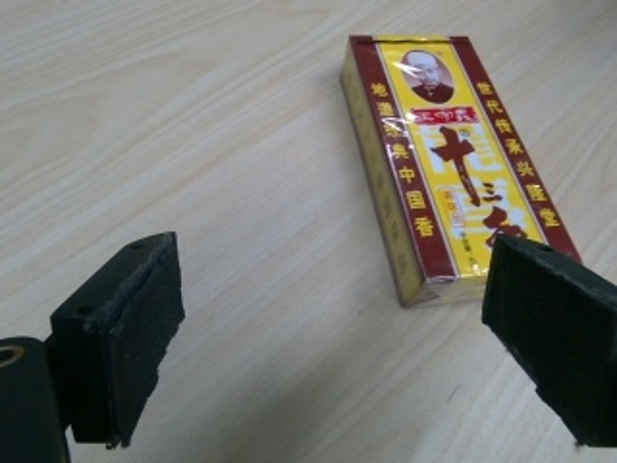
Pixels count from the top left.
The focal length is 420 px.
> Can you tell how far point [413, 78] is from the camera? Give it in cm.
It's 18.3 centimetres away.
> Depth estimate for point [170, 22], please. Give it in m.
Around 0.213 metres.
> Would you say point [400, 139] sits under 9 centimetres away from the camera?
no
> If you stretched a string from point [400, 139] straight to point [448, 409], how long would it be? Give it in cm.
Close to 9.9 centimetres.
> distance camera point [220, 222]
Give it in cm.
Maybe 16.1 centimetres.
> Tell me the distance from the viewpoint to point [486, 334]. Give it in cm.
Depth: 15.3 centimetres.
